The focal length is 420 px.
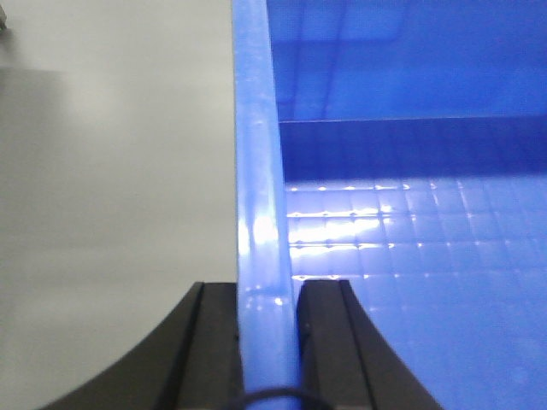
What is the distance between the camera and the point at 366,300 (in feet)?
0.983

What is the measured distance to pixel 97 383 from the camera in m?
0.070

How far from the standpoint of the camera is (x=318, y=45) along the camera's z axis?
0.290 m

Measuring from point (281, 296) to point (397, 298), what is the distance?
7.61 inches

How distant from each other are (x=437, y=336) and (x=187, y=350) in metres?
0.220

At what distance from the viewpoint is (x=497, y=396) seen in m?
0.250

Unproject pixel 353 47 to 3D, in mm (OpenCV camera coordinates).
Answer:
(60, -94, 289)

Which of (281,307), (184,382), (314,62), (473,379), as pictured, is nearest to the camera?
(184,382)

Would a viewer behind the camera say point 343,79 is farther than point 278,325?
Yes

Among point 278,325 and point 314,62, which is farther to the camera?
point 314,62

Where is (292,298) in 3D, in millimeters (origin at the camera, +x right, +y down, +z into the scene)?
(7, 28, 105)

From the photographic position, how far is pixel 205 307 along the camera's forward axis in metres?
0.098

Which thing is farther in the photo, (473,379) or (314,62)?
(314,62)

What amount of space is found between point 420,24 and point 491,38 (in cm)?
5.7

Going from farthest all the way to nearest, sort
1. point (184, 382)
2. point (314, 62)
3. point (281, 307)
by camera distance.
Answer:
point (314, 62) > point (281, 307) > point (184, 382)

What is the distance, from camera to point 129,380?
0.070 meters

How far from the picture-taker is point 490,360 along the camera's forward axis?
0.250 meters

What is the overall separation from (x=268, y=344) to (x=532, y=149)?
32.8 centimetres

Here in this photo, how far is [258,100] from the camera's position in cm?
12.9

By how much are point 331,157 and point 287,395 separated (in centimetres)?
25.2

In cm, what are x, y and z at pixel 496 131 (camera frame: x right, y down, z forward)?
(17.9, -4.2, 33.0)

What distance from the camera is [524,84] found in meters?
0.344

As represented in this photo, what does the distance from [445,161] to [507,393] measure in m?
0.158
